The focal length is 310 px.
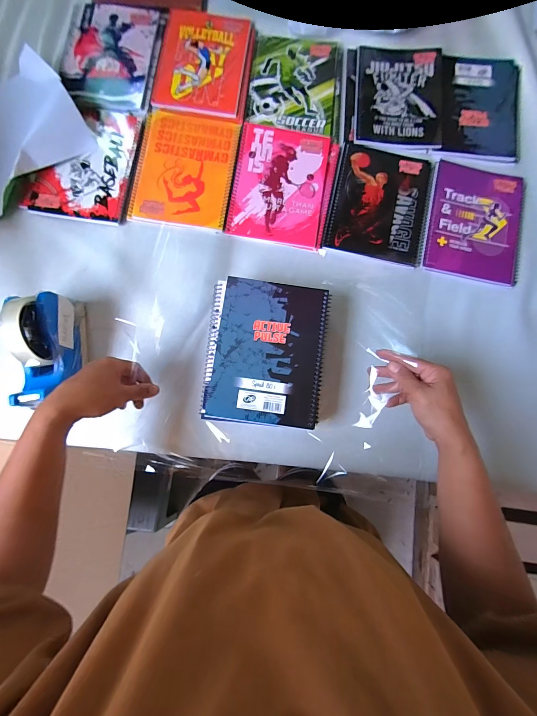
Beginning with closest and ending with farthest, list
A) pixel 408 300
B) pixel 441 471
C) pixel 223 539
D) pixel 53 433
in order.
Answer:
pixel 223 539 → pixel 53 433 → pixel 441 471 → pixel 408 300

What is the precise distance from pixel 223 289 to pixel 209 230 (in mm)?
127

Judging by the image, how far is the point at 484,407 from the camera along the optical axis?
1.609ft

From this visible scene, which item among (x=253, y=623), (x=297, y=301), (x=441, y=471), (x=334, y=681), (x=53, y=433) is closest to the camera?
(x=334, y=681)

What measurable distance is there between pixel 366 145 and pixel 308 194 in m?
0.14

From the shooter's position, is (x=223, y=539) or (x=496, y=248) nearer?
(x=223, y=539)

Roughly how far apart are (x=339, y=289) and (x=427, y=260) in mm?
153

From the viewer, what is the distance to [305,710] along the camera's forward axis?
160mm

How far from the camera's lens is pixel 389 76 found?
54.7 cm

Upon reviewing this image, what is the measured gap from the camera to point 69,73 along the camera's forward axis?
20.75 inches

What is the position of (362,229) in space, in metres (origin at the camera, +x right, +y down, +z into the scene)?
(0.155, -0.211, 0.508)

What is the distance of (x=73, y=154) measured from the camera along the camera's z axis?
0.50m

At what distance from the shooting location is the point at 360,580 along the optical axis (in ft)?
0.79

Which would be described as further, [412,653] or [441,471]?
[441,471]

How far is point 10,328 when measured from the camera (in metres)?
0.37

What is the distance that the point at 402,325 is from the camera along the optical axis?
493mm

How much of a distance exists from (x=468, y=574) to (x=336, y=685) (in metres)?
0.21

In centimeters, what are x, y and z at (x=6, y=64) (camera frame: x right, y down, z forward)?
(-44.3, -49.6, 52.2)

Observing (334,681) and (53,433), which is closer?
(334,681)

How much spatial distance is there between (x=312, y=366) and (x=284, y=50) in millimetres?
571

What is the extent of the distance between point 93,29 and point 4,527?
2.571 feet

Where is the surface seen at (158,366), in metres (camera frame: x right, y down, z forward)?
(-0.166, 0.013, 0.463)

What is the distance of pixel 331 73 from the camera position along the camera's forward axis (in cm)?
54.7
